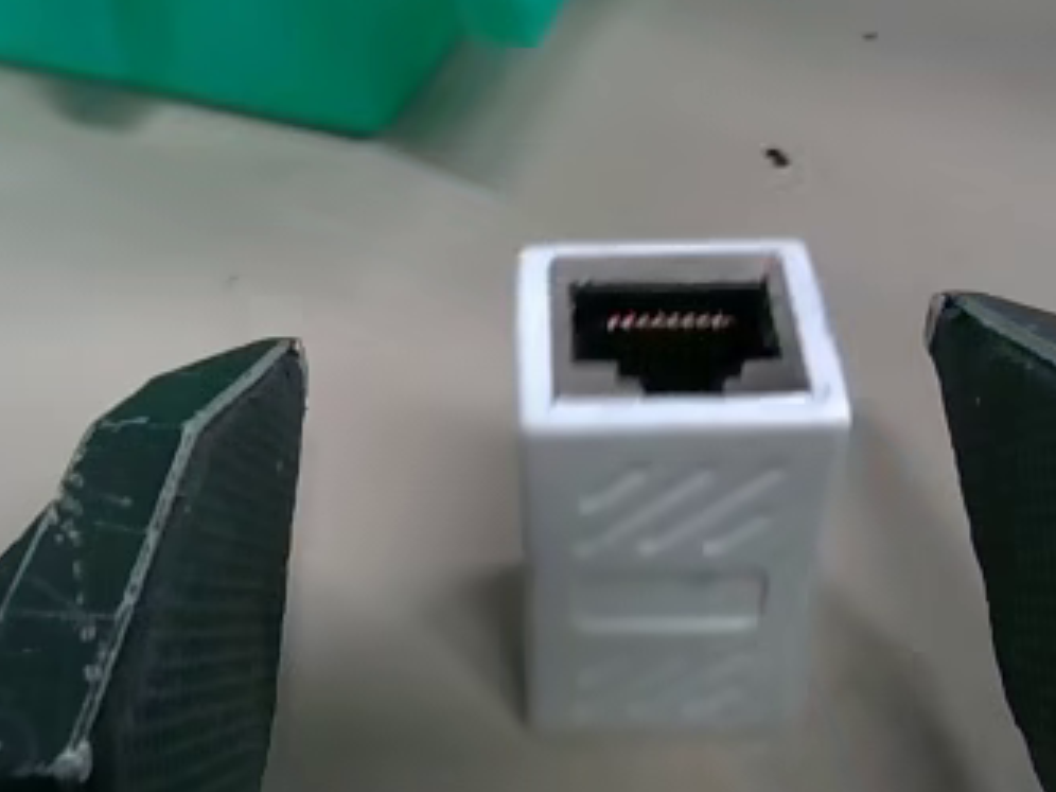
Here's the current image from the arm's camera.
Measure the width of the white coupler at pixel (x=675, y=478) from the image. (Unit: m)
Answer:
The white coupler at pixel (x=675, y=478) measures 0.020 m across.
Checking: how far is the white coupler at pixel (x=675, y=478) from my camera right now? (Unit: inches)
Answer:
The range from the camera to the white coupler at pixel (x=675, y=478) is 3.2 in.
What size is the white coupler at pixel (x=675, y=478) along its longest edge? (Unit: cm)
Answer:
The actual length of the white coupler at pixel (x=675, y=478) is close to 3.7 cm.
